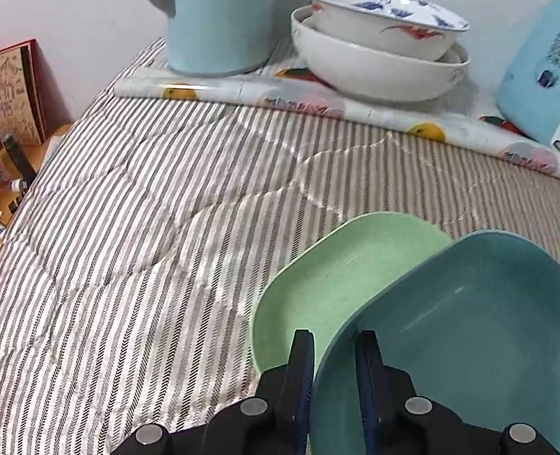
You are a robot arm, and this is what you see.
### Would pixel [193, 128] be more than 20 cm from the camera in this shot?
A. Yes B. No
A. Yes

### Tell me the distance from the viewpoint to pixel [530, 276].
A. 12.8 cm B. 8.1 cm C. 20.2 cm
A. 12.8 cm

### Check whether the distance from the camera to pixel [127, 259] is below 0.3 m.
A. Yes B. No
A. Yes

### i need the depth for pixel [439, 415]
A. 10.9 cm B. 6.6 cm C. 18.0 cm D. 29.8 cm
B. 6.6 cm

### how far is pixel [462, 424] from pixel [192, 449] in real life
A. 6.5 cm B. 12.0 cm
A. 6.5 cm

